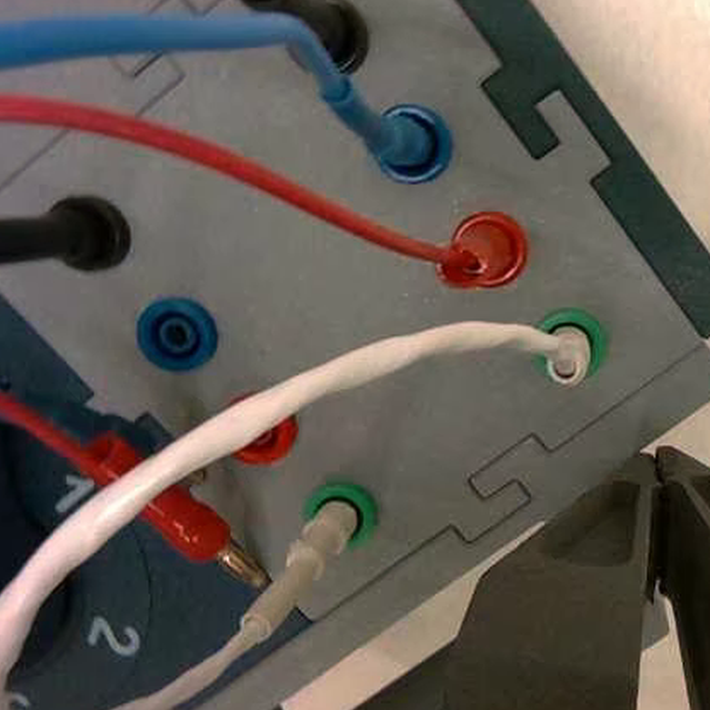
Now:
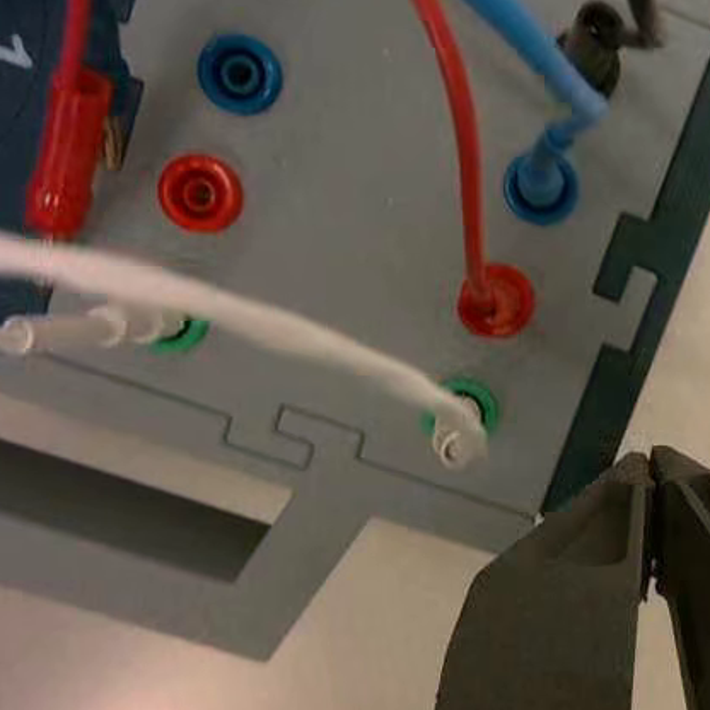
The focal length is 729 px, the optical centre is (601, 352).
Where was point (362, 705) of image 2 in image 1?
out of view
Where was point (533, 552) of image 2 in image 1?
on the gripper
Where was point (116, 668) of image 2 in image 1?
out of view
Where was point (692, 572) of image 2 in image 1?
on the gripper
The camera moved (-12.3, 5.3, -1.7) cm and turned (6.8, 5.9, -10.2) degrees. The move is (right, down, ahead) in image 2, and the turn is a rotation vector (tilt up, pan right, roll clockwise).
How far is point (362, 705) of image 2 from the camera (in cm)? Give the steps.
Match in image 1: out of view, so can't triangulate
Depth ≈ 23.8 cm
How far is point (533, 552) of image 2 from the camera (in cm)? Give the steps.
Match in image 1: it moves with the camera, so can't triangulate
Depth ≈ 9.0 cm
